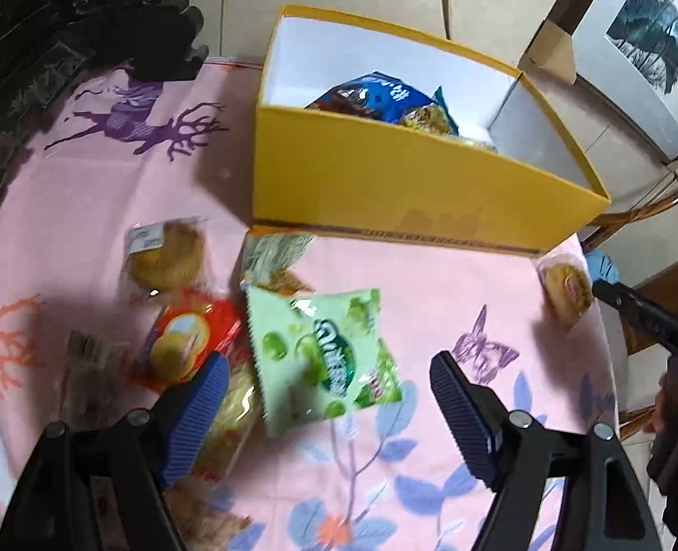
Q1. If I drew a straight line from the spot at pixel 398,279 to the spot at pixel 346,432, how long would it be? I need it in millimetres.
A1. 130 millimeters

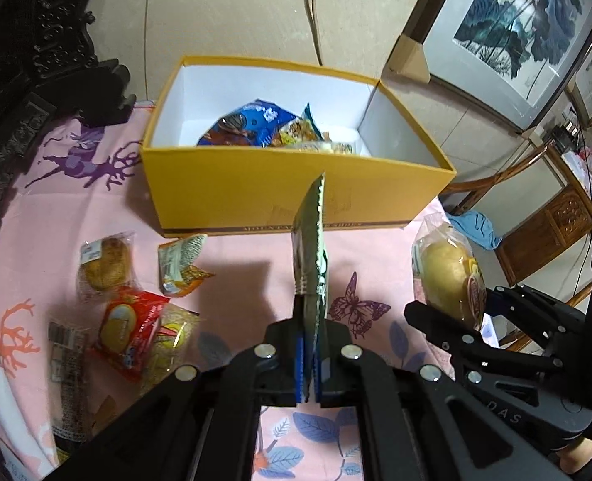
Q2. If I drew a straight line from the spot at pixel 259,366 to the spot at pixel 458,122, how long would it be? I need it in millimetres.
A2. 803 millimeters

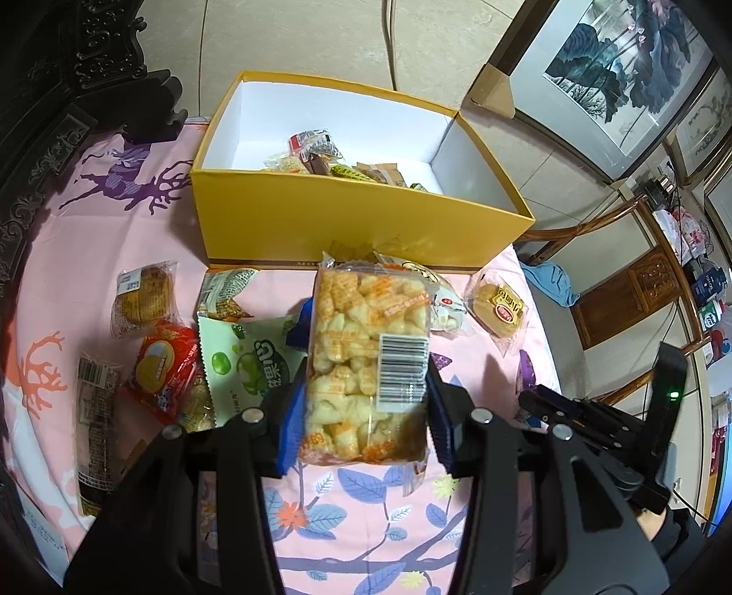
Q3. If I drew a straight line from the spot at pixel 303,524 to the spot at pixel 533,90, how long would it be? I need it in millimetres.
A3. 713 millimeters

